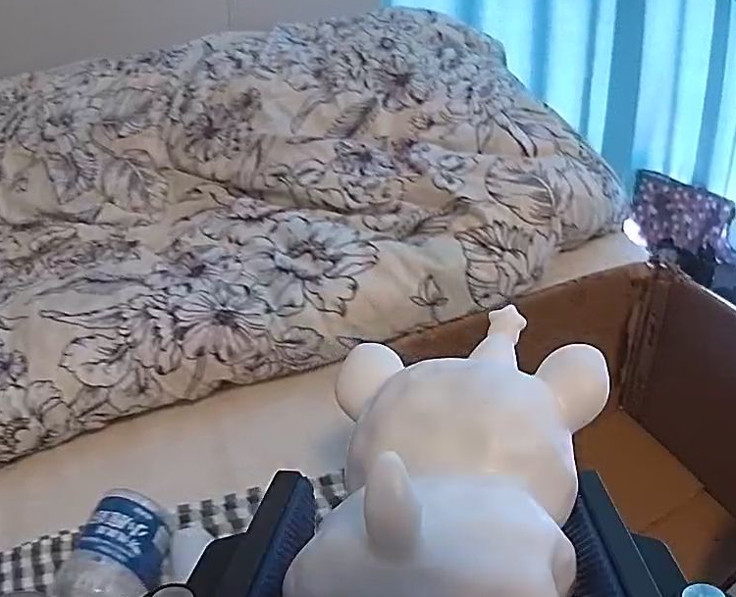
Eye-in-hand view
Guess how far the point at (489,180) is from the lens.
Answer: 0.601 m
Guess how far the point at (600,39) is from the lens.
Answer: 1.485 m
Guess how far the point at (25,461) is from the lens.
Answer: 0.471 m
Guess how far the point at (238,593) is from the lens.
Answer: 0.074 m
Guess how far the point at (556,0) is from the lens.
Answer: 1.353 m
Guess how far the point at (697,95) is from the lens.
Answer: 1.701 m
